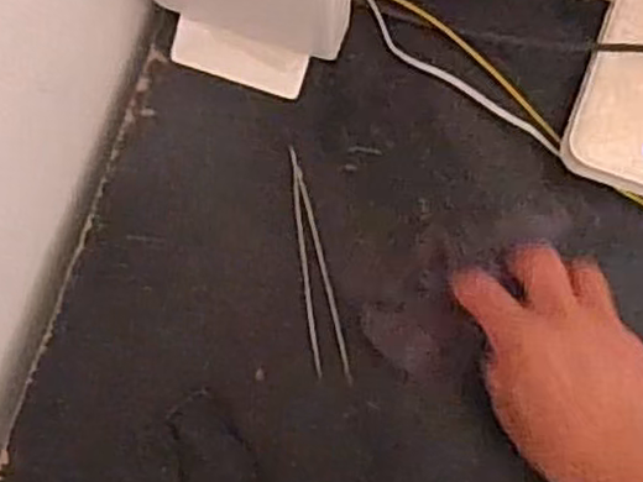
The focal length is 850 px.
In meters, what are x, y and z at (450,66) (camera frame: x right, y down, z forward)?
(0.079, -0.109, 0.534)

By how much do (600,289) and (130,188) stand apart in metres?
0.284

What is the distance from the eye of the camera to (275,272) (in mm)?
521

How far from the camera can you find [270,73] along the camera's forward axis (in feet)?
1.750

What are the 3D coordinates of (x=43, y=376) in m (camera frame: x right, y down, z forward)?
(-0.172, 0.084, 0.515)

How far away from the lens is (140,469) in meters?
0.504

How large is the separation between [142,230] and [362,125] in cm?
15.2

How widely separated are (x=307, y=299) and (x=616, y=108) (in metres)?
0.208

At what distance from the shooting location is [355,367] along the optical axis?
504mm

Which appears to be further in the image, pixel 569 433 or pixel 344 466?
pixel 344 466

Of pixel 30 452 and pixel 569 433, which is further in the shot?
pixel 30 452

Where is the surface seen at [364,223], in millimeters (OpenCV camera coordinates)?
(24, -11, 512)

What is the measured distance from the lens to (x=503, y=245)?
48.1cm

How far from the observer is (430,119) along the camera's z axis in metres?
0.532

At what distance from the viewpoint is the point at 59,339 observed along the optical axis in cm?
51.8

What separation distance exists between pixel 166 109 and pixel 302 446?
0.226m

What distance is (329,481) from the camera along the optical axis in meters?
0.505

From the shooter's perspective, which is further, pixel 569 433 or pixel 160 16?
pixel 160 16

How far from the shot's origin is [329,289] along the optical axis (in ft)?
1.683

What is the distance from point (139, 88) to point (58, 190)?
0.085 meters

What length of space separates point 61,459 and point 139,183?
6.93 inches
